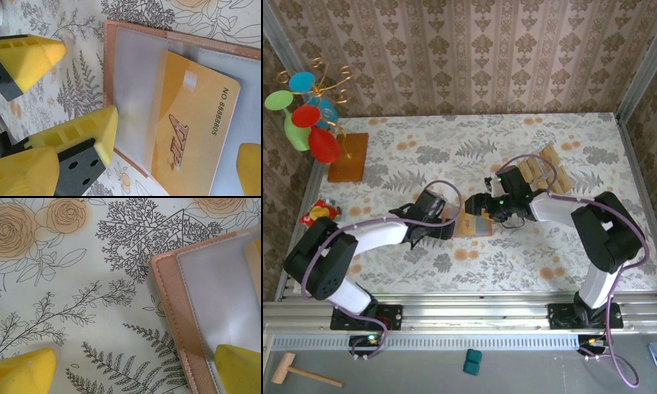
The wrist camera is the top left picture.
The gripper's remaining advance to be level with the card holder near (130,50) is 4 inches.
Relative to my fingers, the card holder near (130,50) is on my left.
